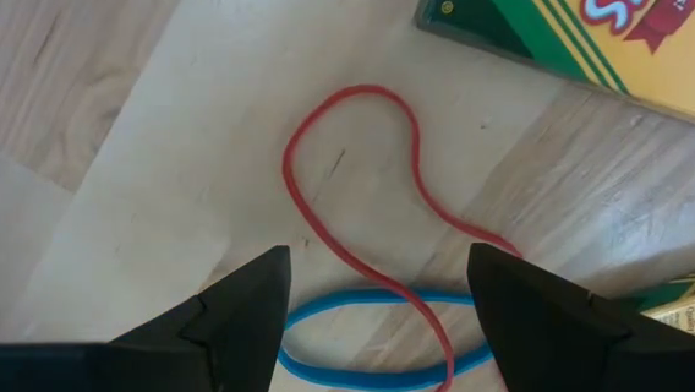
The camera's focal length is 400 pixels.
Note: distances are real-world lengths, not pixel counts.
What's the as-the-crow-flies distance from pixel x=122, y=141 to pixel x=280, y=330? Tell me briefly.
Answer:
It's about 6.3 cm.
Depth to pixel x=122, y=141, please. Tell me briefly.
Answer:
That's 10.2 cm.
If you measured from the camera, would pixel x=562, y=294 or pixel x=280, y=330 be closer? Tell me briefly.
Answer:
Pixel x=562, y=294, by the look of it.
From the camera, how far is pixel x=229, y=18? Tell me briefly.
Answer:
That's 9.2 cm.
